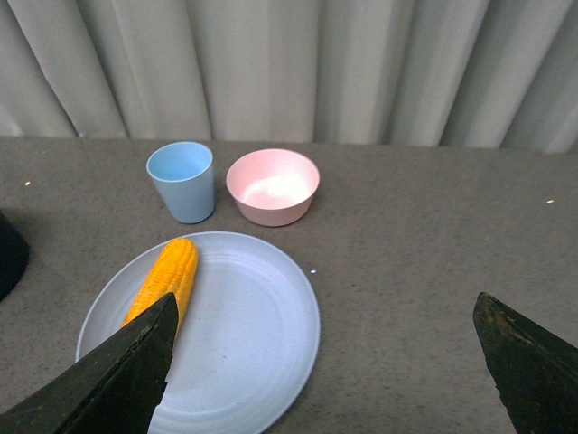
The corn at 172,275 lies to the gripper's left.
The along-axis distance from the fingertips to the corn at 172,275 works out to 20.4 cm.
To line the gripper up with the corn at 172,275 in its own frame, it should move 12.4 cm to the left and 15.4 cm down.
